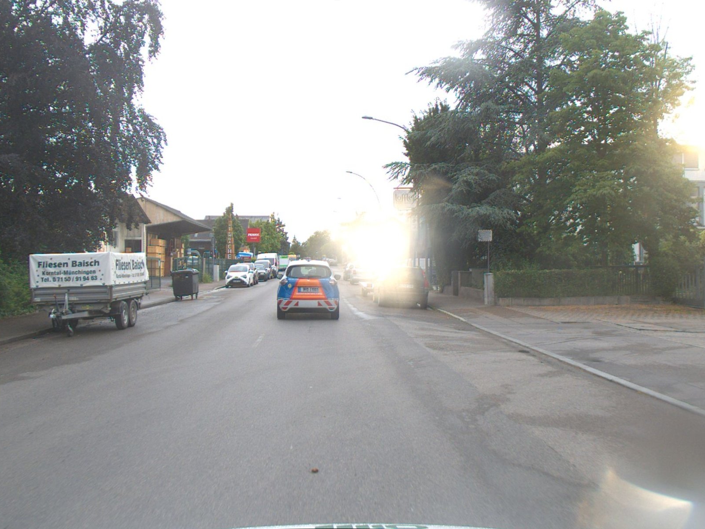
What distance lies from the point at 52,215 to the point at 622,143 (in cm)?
1882

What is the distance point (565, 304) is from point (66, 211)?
1675 cm

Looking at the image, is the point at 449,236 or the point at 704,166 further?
the point at 704,166

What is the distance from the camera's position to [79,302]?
15942 millimetres

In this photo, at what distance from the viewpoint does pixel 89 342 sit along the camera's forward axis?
14696mm

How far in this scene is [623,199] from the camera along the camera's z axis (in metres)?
23.5

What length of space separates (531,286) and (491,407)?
686 inches

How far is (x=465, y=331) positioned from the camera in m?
17.5

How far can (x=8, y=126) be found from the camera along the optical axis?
76.5 ft

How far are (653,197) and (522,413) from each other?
758 inches

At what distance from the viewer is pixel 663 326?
17311 mm

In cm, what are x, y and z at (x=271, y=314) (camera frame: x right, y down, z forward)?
(-248, 146, 2158)

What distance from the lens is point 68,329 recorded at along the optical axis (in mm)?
15445

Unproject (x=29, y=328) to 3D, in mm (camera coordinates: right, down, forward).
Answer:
(-7734, 1463, 16868)

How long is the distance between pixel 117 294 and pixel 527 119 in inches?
700

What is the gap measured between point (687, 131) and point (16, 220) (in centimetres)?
2444

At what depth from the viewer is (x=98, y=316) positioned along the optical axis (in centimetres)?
1636

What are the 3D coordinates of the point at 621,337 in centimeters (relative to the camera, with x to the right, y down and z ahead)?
(568, 146, 1516)

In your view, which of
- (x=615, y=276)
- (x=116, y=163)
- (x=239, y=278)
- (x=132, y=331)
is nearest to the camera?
(x=132, y=331)

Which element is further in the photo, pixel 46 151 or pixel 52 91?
pixel 46 151

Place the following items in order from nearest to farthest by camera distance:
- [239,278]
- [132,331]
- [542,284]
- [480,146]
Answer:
[132,331] → [542,284] → [480,146] → [239,278]

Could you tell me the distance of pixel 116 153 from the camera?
2251 centimetres
